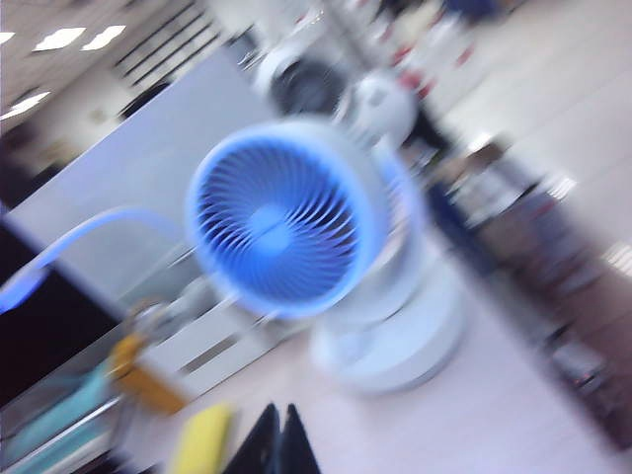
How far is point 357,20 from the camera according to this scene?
3.56m

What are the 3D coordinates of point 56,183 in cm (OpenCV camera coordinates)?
(-49.7, -9.8, 84.7)

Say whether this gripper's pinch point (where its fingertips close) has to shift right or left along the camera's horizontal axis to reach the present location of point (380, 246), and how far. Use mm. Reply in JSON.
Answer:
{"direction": "right", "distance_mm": 67}

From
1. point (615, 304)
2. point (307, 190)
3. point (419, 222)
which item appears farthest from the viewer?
point (615, 304)

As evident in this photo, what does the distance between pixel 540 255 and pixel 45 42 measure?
472.5 centimetres

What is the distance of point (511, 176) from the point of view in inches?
53.49

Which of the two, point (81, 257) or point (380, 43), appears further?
point (380, 43)

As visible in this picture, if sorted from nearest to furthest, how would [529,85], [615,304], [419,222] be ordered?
1. [419,222]
2. [615,304]
3. [529,85]

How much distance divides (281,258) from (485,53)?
3.61m

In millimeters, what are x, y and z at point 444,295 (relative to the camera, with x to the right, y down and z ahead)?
(140, 69, 511)

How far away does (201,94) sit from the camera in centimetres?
89.1

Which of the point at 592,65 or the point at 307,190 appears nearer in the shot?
the point at 307,190

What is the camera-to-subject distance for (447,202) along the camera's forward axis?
1.61 metres

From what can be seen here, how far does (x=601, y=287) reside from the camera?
4.458 feet

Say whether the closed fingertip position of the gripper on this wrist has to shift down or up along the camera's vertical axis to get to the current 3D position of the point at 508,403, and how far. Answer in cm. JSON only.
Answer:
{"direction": "down", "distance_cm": 12.1}

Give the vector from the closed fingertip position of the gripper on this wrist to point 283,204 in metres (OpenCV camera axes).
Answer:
(-0.028, -0.067, 0.336)

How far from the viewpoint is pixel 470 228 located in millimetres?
1671

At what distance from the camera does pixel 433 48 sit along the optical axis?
302.5 cm

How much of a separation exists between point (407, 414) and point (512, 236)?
1020 mm

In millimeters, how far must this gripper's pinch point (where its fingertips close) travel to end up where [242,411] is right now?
615

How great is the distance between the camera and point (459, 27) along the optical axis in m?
3.02

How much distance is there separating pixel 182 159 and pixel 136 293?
279mm

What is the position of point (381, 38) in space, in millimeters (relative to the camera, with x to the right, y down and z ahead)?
(483, -1594, 3641)

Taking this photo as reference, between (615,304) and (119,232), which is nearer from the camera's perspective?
(119,232)

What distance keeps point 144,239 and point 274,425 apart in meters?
0.88

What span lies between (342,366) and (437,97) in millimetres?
2955

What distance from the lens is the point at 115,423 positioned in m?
0.72
